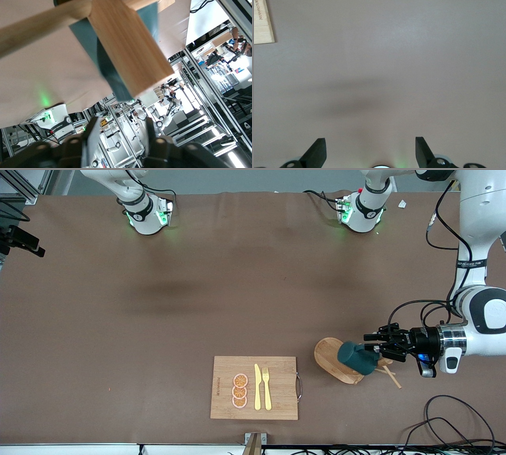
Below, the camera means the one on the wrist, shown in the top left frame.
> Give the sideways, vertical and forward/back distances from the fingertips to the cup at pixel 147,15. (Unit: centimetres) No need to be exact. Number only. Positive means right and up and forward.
[+2, +9, -6]
